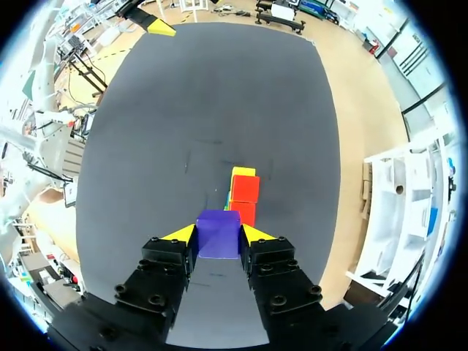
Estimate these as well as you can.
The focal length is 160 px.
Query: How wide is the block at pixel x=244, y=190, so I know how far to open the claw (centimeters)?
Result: 3.0
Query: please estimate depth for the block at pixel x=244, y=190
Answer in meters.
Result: 0.173
